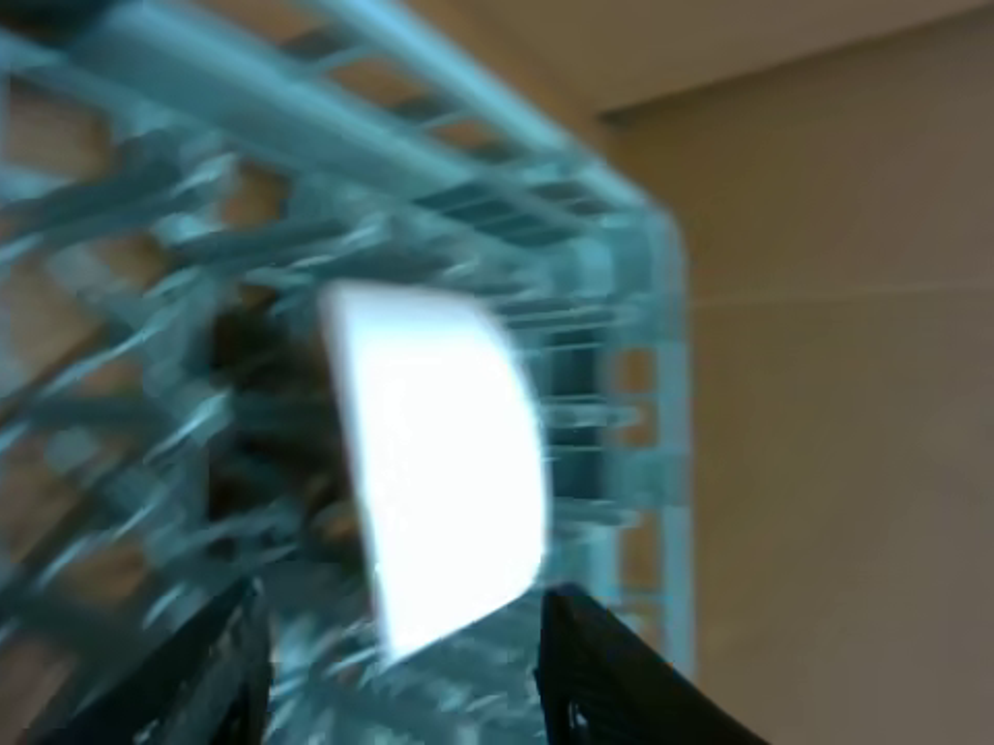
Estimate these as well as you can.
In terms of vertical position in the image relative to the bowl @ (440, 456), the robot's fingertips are further down.
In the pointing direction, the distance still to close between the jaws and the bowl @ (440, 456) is 7.7 cm.
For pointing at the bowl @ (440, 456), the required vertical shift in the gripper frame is down.
